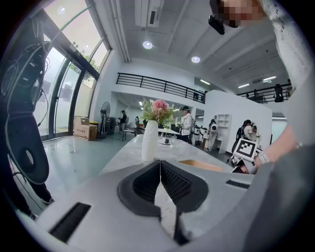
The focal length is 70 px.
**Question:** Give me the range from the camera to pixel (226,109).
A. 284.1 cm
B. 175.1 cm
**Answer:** A.

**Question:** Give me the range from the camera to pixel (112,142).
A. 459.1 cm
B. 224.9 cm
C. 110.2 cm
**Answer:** B.

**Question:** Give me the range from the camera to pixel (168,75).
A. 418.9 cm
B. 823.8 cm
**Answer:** A.

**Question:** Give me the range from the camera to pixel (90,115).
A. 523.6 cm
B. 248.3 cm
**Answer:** B.

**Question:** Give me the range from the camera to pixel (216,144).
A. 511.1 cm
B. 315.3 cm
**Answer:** B.

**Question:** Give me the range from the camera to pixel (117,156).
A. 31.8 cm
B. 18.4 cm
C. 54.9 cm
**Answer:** A.

